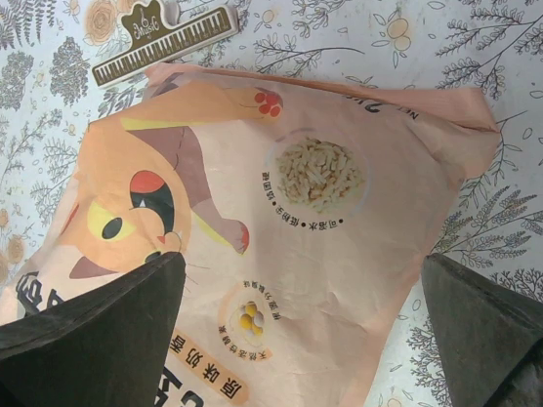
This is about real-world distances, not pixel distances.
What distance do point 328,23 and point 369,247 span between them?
16.0 cm

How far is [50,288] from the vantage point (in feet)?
0.747

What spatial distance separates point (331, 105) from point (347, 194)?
0.156 feet

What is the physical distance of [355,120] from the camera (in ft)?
0.652

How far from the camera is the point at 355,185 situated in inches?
7.45

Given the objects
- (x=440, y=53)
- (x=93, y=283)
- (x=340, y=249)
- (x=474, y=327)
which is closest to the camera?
(x=474, y=327)

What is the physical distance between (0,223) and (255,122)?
394mm

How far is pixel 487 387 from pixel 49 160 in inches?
17.07

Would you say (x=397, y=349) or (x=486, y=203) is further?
(x=397, y=349)

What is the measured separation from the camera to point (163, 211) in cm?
20.4

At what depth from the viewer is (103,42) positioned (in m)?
0.384

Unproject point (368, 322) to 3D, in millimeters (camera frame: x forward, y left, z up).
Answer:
(185, -44, -53)

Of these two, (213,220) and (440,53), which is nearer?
(213,220)

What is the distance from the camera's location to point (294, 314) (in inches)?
7.26

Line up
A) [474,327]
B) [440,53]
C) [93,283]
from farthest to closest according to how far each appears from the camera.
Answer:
[440,53] → [93,283] → [474,327]

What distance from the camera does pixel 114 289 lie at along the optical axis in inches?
4.33

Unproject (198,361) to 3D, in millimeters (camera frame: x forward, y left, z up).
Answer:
(193, 33, -72)

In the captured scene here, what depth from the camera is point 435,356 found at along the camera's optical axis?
0.237m

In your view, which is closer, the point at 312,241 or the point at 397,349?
the point at 312,241

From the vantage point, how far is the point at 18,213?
456 millimetres

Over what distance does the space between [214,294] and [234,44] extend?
0.195m

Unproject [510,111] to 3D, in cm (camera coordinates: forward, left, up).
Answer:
(21.6, -12.8, 4.9)
